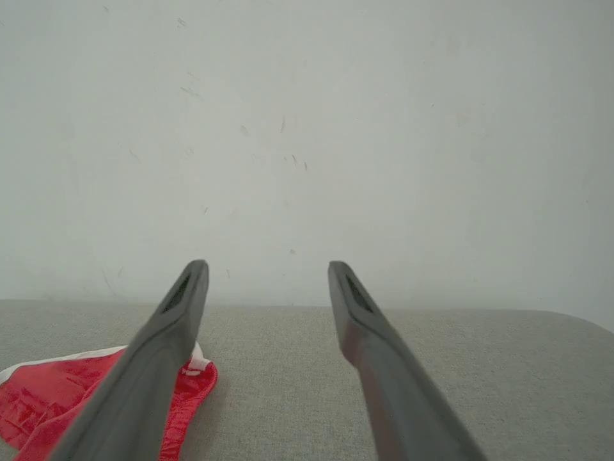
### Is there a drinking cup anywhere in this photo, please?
No, there is no drinking cup in the photo.

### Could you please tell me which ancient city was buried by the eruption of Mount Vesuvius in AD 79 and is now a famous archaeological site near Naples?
That city was Pompeii.

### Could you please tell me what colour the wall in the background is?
The wall is a pale greyish white.

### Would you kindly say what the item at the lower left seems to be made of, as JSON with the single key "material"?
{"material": "fabric"}

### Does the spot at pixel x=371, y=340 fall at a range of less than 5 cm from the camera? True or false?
False.

